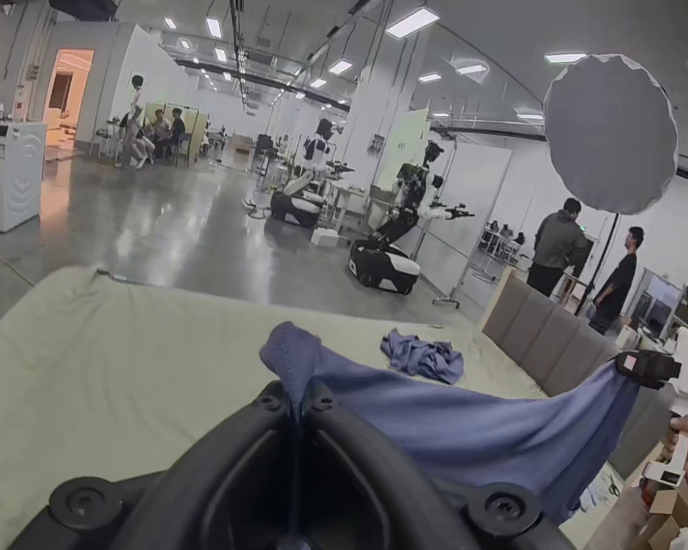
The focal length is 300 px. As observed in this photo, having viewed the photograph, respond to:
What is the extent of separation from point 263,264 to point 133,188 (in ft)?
8.534

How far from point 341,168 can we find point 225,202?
181.4cm

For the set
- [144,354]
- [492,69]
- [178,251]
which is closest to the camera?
[144,354]

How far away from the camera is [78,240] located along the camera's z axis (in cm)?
167.9

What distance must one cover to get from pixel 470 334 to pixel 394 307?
4.062 feet

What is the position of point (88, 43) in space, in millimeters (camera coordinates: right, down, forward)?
(-5284, -4999, 3342)

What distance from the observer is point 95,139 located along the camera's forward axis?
4.256 metres

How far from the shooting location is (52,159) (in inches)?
125.76

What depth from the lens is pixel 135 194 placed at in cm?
314.4

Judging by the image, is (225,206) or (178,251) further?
(225,206)

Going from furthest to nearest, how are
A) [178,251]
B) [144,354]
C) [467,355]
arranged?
[178,251]
[467,355]
[144,354]

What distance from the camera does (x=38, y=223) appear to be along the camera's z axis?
5.139 feet

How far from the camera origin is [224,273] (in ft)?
7.161

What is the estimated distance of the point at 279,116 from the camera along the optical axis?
6.831m

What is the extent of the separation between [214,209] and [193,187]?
120.7cm

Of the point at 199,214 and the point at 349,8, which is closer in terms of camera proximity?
the point at 199,214

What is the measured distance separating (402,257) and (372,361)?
211.2cm

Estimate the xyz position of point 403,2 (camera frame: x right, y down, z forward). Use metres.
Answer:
(1.540, -5.712, 4.519)

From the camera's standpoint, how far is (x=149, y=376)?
1.845 feet

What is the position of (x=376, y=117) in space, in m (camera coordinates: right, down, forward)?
(0.779, -3.320, 5.758)

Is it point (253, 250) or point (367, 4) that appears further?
point (367, 4)

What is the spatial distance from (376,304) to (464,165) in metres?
2.075

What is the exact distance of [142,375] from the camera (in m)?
0.551
